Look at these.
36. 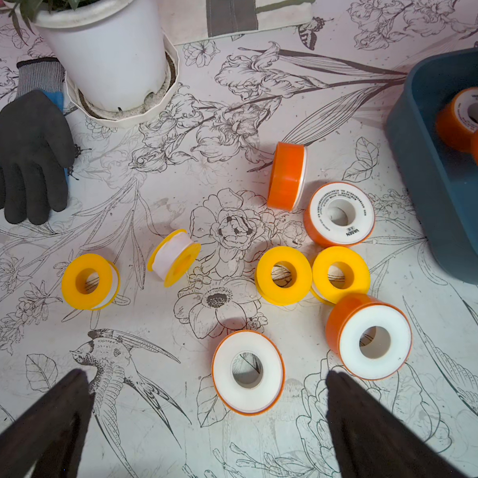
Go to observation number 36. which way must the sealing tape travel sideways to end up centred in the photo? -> Right.
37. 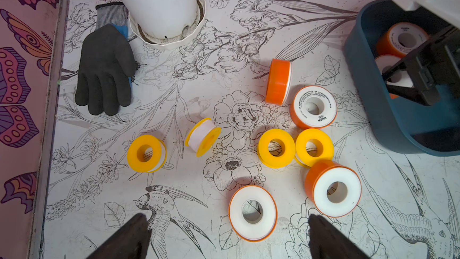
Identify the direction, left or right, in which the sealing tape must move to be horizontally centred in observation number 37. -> Right.
